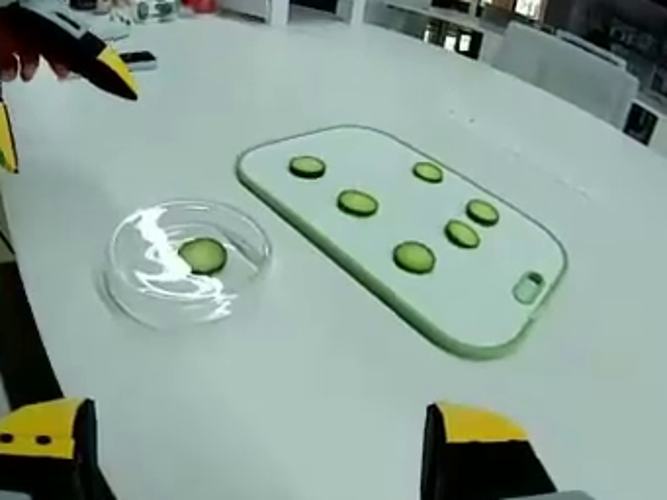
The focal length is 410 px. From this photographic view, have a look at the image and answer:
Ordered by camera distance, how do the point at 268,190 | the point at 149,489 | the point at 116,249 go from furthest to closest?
the point at 268,190
the point at 116,249
the point at 149,489

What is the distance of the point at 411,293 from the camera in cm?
26.7

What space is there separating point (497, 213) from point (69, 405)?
0.363m

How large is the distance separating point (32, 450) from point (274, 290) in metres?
0.201

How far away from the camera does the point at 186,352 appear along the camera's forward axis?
0.209 meters

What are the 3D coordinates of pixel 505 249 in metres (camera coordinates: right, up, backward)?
(0.146, -0.002, -0.329)

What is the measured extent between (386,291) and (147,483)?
181 millimetres

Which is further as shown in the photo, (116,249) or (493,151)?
(493,151)

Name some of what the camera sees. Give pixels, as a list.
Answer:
- clear round petri dish (184,262)

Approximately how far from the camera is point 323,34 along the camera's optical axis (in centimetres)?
95.3

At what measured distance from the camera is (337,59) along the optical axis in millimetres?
741

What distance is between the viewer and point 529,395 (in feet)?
0.734

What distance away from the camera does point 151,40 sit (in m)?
0.717

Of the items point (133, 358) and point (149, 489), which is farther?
point (133, 358)

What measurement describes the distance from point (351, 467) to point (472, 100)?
0.671 m

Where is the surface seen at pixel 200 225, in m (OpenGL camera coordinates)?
(-0.097, 0.017, -0.291)

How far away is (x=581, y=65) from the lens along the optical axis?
3.073ft

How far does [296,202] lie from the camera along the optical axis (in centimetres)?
32.6
